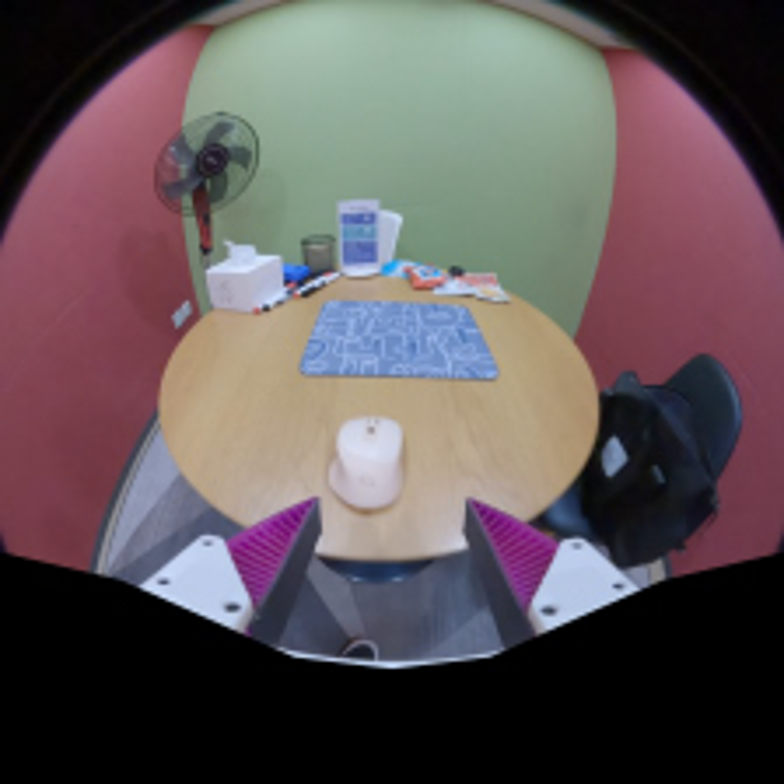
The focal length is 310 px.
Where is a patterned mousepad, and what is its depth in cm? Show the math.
Pixel: (348, 337)
Endpoints: (309, 339), (481, 339)
Size in pixels = 481 - 309 = 172 px
Physical size ~ 29.7 cm
Depth = focal length * physical size / size in pixels = 310 * 29.7 / 172 = 53.5 cm
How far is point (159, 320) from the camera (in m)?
1.214
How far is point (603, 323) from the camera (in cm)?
144.4
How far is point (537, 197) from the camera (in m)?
1.207
